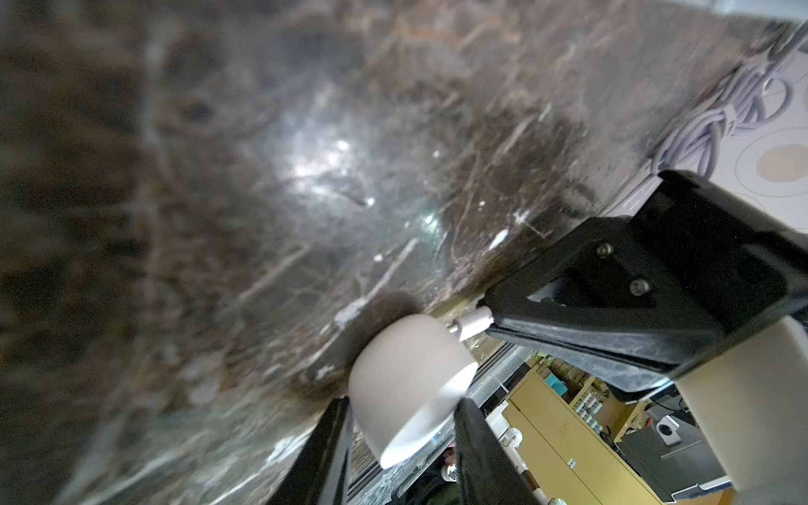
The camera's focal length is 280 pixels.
Prompt: please estimate depth for the case seen at <405, 385>
In meters, please.
Response: 0.08 m from the camera.

Prompt: Say whether I should move up or down, in my camera's view, to point at the case seen at <405, 385>.
Response: Up, as the camera sees it.

